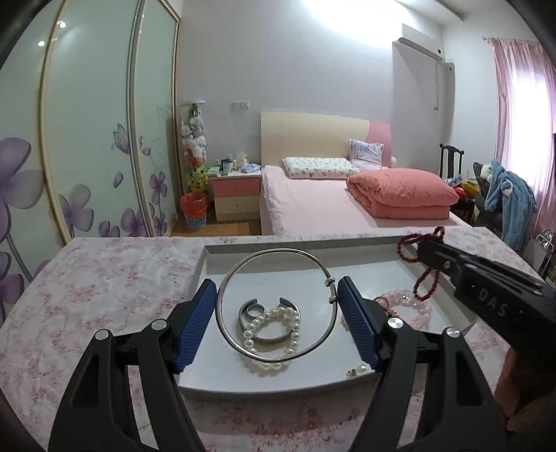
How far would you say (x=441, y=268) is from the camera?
0.12m

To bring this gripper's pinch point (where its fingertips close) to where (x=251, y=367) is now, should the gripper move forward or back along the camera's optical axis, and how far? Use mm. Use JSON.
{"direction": "forward", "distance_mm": 40}

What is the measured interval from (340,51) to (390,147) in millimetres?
1250

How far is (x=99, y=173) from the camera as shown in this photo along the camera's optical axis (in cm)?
82.8

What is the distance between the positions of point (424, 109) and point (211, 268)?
121.54 inches

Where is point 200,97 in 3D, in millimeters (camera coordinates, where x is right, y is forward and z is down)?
(-774, 1786, -1296)

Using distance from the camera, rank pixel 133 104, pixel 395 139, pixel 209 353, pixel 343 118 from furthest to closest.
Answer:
1. pixel 395 139
2. pixel 343 118
3. pixel 133 104
4. pixel 209 353

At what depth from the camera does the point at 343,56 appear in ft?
5.59

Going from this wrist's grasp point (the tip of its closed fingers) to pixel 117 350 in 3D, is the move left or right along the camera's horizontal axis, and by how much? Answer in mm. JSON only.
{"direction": "left", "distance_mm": 62}

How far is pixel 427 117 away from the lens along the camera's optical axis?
2052 mm

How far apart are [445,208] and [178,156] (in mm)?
2398

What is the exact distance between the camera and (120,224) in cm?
105.9

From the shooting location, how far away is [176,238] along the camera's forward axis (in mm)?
377

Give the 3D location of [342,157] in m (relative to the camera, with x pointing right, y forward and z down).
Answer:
(0.699, 2.146, -0.735)

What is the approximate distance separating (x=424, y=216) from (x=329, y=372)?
135.4 centimetres

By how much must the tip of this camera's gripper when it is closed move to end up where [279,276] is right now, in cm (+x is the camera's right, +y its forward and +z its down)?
(0.3, 16.2, 3.5)

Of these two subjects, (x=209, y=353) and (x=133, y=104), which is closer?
(x=209, y=353)

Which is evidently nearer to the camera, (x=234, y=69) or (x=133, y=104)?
(x=133, y=104)

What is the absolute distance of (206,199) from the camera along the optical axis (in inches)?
76.34

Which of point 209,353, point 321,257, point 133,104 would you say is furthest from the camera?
point 133,104

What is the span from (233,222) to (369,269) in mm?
1837

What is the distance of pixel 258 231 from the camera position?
1917 mm

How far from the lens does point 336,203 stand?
4.439 ft

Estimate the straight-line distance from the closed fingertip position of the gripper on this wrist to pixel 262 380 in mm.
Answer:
110

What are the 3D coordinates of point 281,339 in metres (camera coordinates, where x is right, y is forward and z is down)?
(0.004, 0.194, 0.114)

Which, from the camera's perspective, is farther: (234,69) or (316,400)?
(234,69)

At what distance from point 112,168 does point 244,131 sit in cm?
138.4
